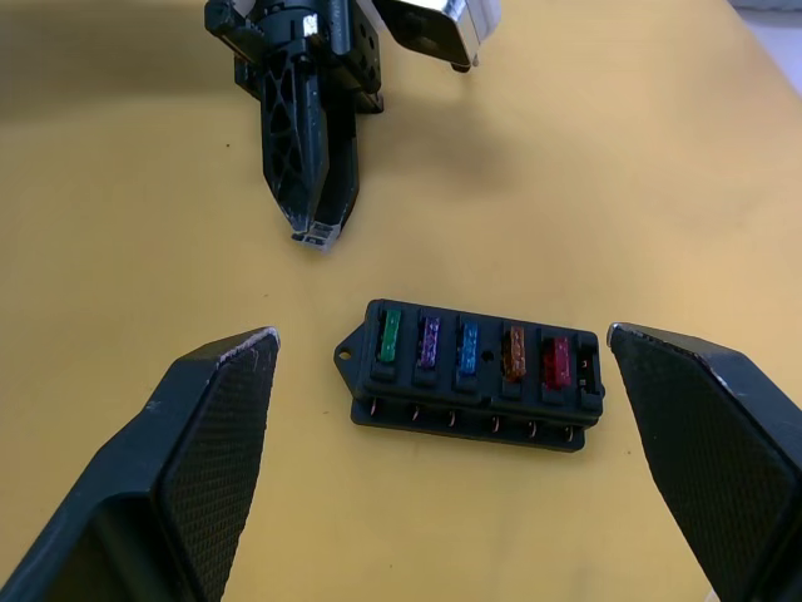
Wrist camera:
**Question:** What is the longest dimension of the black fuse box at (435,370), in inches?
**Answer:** close to 3.8 in

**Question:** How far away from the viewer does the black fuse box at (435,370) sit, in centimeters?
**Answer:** Looks like 16.6 cm.

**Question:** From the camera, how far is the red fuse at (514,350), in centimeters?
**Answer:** Looks like 17.2 cm.

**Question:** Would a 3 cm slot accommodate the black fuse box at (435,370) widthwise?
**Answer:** Nope

